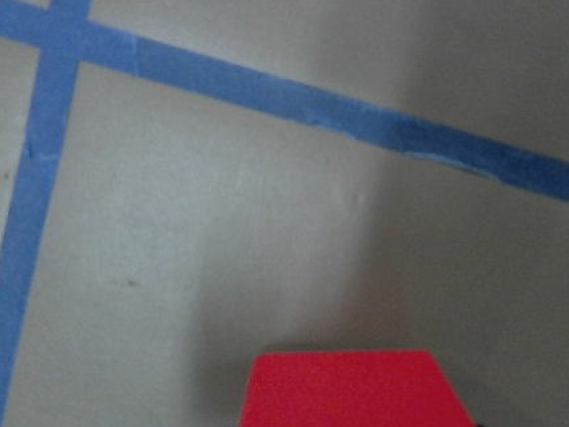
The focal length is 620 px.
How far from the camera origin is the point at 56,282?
0.560 feet

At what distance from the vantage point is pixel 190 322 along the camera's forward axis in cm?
17.2

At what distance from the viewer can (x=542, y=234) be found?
6.59 inches

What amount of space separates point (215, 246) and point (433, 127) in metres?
0.066

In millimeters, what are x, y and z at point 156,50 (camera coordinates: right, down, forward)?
(-33, -42, 162)

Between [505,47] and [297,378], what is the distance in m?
0.100

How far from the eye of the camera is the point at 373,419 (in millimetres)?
128

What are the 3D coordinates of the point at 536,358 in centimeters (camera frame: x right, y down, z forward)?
(7.1, 4.1, 17.2)

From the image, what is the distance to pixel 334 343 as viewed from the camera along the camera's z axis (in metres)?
0.173

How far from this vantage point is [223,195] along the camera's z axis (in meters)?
0.167

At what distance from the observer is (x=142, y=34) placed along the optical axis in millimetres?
161

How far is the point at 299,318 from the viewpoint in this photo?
0.172 meters

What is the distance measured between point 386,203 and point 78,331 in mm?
92

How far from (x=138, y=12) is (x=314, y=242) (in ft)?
0.245

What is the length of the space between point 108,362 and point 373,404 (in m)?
0.079

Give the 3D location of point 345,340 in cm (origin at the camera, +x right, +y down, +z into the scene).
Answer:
(1.7, 3.6, 17.2)

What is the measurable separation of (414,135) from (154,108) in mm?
69

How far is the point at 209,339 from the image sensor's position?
0.173 metres
